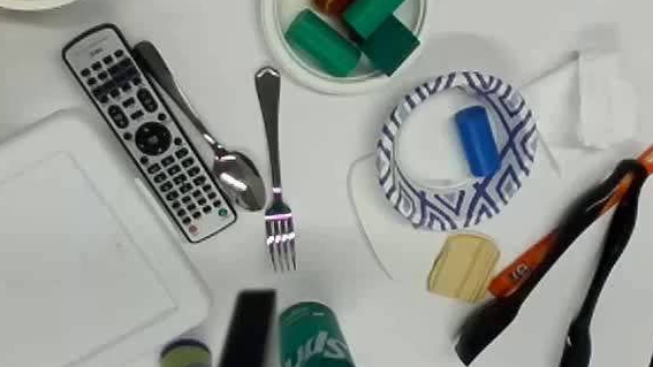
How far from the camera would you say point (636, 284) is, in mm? 906 mm
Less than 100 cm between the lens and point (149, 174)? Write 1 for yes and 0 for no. 1
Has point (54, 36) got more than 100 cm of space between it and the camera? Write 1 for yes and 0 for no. 0
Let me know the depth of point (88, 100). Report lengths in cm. 71.0 cm
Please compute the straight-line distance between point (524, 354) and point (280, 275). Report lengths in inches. 11.6 in
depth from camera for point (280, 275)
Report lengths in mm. 811 mm
